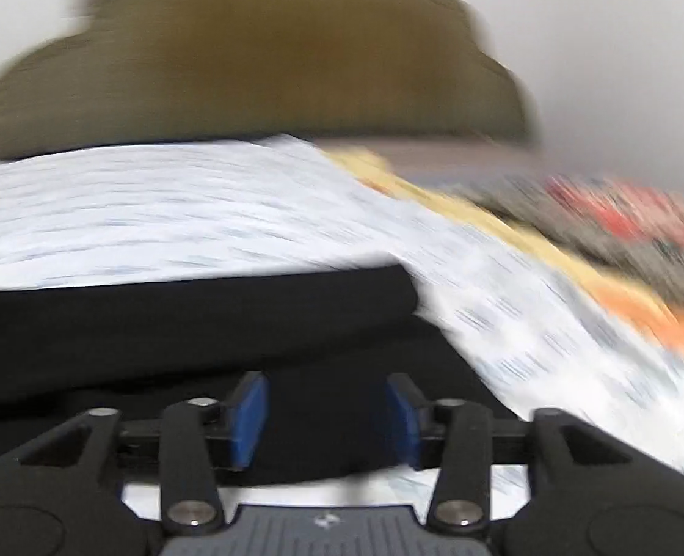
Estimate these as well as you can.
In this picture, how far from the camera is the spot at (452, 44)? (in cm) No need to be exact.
146

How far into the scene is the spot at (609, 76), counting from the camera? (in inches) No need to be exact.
57

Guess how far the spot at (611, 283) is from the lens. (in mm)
383

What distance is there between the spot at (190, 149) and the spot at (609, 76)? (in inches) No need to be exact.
64

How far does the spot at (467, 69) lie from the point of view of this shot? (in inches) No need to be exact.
60

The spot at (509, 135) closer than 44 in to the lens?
No

